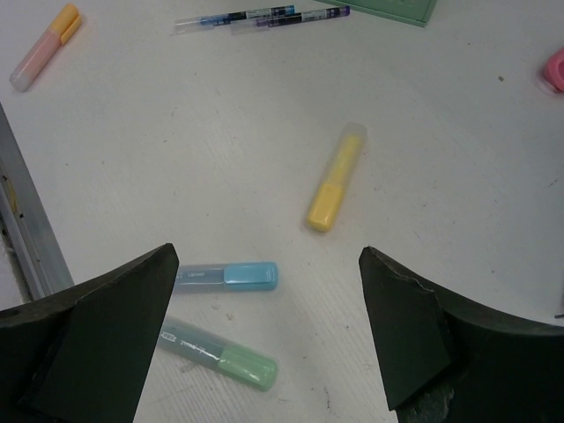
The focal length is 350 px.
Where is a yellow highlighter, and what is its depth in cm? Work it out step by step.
Location: (323, 209)
Opposite edges: (327, 172), (348, 181)
Apparent size = sqrt((348 - 327)**2 + (181 - 172)**2) = 23 px
Physical size ~ 2.1 cm
Distance from the camera = focal length * physical size / apparent size = 350 * 2.1 / 23 = 32.0 cm
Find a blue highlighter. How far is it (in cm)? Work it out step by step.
Location: (235, 277)
Opposite edges: (225, 265), (226, 290)
Apparent size = sqrt((226 - 225)**2 + (290 - 265)**2) = 25 px
Physical size ~ 2.2 cm
Distance from the camera = focal length * physical size / apparent size = 350 * 2.2 / 25 = 30.8 cm
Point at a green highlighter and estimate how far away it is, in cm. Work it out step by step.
Location: (181, 338)
Opposite edges: (212, 368), (224, 339)
Apparent size = sqrt((224 - 212)**2 + (368 - 339)**2) = 31 px
Physical size ~ 2.4 cm
Distance from the camera = focal length * physical size / apparent size = 350 * 2.4 / 31 = 27.1 cm
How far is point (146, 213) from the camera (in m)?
0.33
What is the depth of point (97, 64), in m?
0.39
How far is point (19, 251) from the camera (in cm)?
32.0
